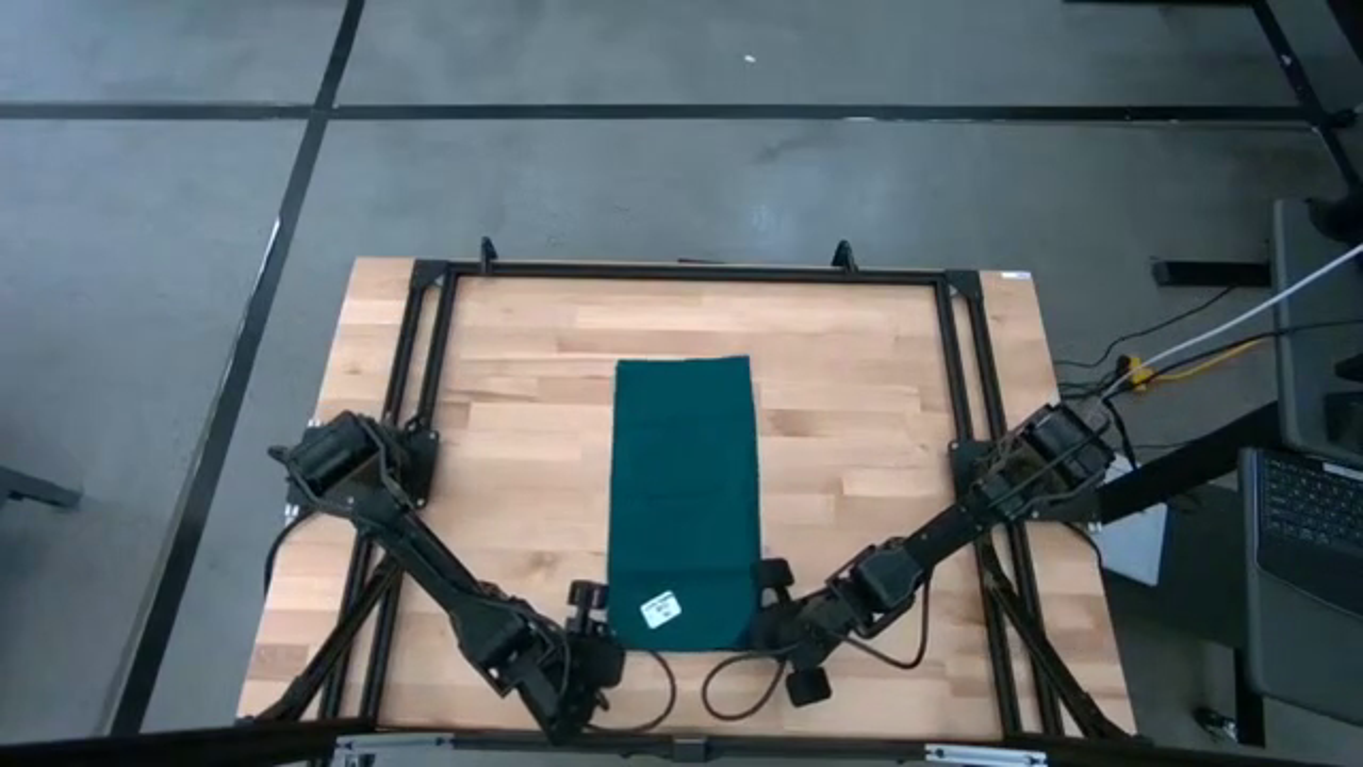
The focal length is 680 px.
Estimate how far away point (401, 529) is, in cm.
65.4
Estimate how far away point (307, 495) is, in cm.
65.0
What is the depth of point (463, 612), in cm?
69.4
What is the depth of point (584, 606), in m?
0.864
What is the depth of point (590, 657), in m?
0.806
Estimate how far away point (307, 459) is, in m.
0.655
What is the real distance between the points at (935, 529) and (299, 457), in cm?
64.9
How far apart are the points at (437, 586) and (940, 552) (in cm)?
52.3
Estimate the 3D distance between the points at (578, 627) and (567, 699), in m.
0.155
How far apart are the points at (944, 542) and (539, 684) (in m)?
0.454
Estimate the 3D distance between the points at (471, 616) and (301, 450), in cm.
23.6
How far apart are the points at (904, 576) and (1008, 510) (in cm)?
15.0
